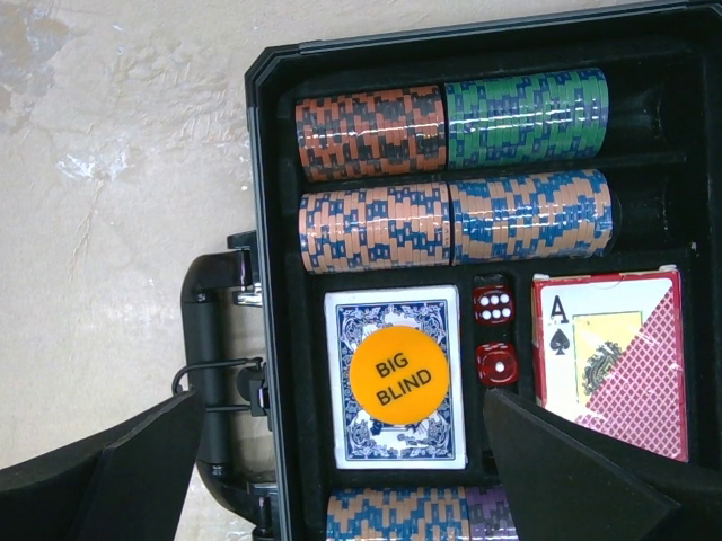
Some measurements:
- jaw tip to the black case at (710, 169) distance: 188 millimeters
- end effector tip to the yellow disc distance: 97 millimeters
